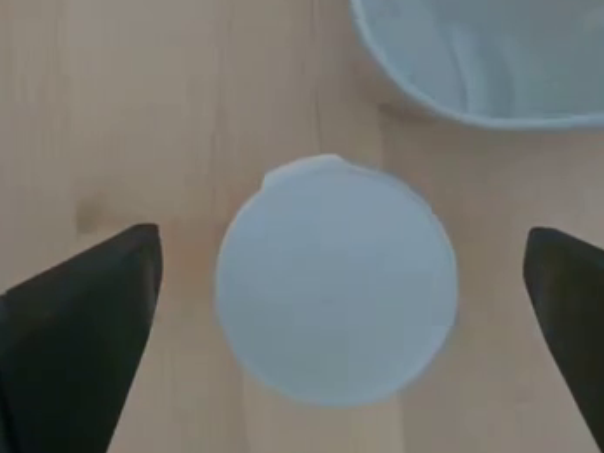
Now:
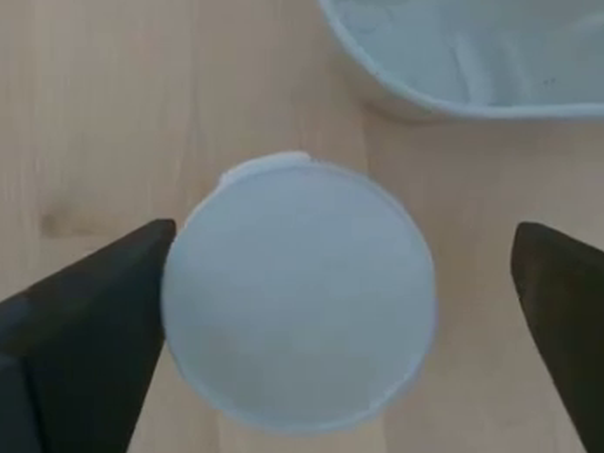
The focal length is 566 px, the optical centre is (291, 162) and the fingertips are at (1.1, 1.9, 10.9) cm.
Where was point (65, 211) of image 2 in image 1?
[98, 209]
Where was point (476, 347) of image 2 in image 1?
[489, 336]
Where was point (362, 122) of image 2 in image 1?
[379, 123]
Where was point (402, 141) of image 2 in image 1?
[415, 141]
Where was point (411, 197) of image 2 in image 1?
[429, 193]
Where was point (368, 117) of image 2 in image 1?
[383, 118]
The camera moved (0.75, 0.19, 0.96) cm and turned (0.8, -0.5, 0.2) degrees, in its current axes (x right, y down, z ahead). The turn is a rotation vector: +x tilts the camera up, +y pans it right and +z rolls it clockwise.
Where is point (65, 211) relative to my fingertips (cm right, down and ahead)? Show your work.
Match in image 1: (98, 209)
Lens distortion: small
With the camera's turn undone = (98, 209) rotated by (-0.8, 0.5, -0.2) degrees = (103, 217)
Disparity in x = 103 - 65 = 38 px
Pixels from centre = 103 - 291 = -188 px
Depth = (focal length * move right - pixels from centre * move ahead) / disparity = (566 * 0.75 - (-188) * 0.96) / 38 = (424.5 - (-180.48)) / 38 = 604.98 / 38 = 15.9 cm
Right of the camera = (x - centre x) * depth / focal length = (65 - 291) * 15.9 / 566 = -6.3 cm
Down from the camera = (y - centre y) * depth / focal length = (211 - 162) * 15.9 / 566 = 1.4 cm
From the fingertips = (right, down, depth) - fingertips = (-6.3, 1.4, 15.9) - (1.1, 1.9, 10.9) = (-7.4, -0.5, 5.0) cm
Between the fingers? no
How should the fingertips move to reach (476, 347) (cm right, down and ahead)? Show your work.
Match in image 1: (489, 336)
Lens distortion: small, but the shift is too small to rely on once the turn is undone
Estimated depth ~ 15.0 cm
Right of the camera = (x - centre x) * depth / focal length = (476 - 291) * 15.0 / 566 = 4.9 cm
Down from the camera = (y - centre y) * depth / focal length = (347 - 162) * 15.0 / 566 = 4.9 cm
From the fingertips = (right, down, depth) - fingertips = (4.9, 4.9, 15.0) - (1.1, 1.9, 10.9) = (3.8, 3.0, 4.1) cm
Between the fingers? no
